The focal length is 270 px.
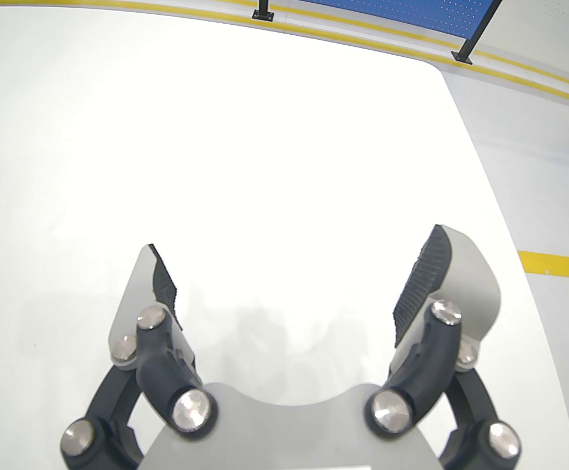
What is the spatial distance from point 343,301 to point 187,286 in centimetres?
11.9

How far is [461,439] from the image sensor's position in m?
0.069

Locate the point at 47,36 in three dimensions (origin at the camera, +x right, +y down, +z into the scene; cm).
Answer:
(-34.1, -27.9, 34.7)

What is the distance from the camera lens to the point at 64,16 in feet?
1.225

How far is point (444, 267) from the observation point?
3.31 inches

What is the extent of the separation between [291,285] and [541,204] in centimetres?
156.0

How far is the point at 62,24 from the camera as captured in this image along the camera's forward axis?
36.2 centimetres

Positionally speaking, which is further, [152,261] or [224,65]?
[224,65]

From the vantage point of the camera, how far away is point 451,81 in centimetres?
167.3

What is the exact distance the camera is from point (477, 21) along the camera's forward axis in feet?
4.841

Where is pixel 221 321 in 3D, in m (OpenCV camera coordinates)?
(-0.045, 0.060, 0.201)

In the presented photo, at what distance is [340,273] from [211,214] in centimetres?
12.3

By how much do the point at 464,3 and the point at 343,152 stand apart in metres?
2.014

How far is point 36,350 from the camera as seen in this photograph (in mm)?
181

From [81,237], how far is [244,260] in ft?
0.425

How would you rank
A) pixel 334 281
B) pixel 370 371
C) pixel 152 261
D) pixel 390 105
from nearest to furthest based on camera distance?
pixel 152 261, pixel 370 371, pixel 334 281, pixel 390 105

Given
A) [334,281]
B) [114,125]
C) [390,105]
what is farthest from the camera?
[390,105]

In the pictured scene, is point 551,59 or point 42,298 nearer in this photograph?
point 42,298

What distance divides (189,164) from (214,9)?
1.688 metres

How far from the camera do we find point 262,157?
28.0 centimetres

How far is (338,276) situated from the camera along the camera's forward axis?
22.4 cm

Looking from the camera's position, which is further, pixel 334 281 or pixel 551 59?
pixel 551 59

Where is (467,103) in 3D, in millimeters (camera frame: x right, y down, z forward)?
(1198, -863, 1562)
